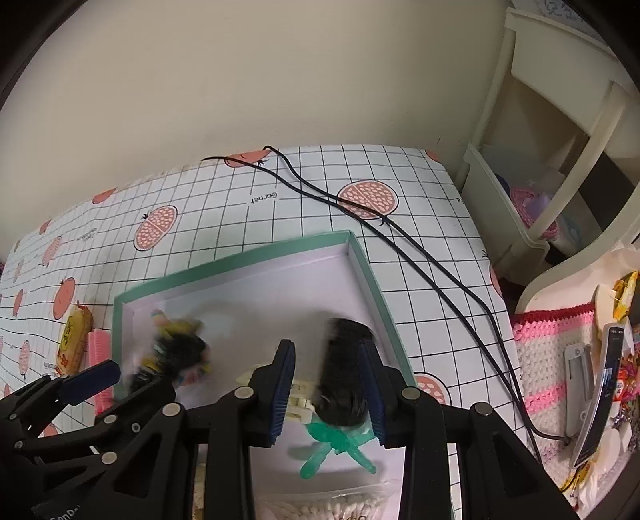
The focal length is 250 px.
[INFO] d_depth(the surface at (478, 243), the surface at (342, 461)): 3.5 inches.
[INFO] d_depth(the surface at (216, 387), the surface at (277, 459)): 0.9 inches.
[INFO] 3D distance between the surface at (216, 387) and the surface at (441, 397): 6.9 inches.
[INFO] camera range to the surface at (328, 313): 7.7 inches.
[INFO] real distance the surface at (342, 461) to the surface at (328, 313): 4.6 inches.
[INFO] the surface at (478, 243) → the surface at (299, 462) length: 10.5 inches.
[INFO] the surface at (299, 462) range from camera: 5.6 inches.
